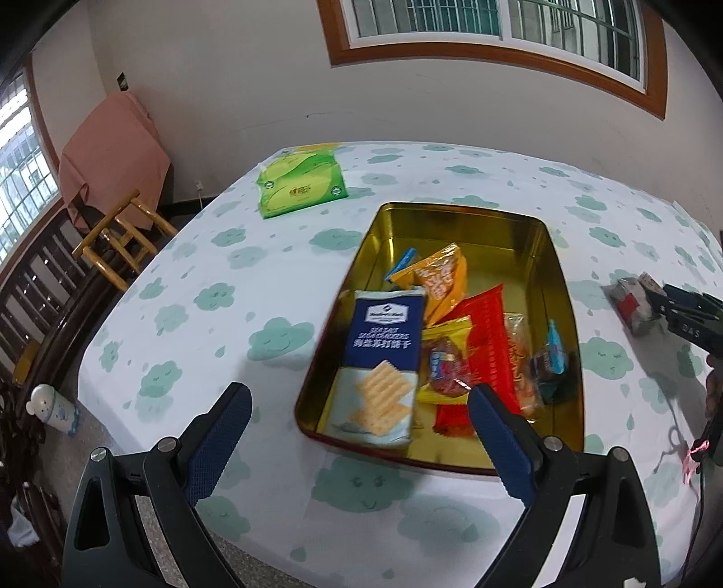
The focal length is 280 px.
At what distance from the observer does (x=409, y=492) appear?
15.1 centimetres

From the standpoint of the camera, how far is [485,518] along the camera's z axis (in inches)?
5.06

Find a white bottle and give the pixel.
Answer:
[54, 407]

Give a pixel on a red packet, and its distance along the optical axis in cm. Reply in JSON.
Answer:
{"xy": [490, 344], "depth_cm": 17.3}

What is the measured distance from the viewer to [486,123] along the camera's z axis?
882 mm

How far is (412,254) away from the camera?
26.3cm

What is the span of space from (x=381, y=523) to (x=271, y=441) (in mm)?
101

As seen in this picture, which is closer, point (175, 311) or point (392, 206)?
point (392, 206)

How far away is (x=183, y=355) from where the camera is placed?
253 millimetres

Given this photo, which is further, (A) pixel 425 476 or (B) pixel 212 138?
(B) pixel 212 138

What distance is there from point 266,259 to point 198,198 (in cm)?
210.0

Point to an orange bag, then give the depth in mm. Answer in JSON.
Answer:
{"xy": [441, 281], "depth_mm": 202}

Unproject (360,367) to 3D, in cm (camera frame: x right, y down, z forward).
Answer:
(0.1, 3.9, 17.8)

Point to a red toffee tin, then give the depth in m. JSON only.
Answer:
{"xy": [561, 281], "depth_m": 0.181}

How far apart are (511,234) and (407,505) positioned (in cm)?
26.6

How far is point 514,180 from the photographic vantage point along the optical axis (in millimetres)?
380

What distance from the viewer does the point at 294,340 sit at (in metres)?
0.246

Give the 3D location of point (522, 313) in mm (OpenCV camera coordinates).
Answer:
(149, 5, 224)

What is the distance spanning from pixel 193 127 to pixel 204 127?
11.5 centimetres

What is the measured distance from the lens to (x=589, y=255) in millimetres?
254

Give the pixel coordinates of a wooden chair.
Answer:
(120, 235)

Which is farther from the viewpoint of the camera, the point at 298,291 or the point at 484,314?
the point at 298,291

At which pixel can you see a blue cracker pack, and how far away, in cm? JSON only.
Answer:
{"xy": [384, 358], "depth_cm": 17.7}
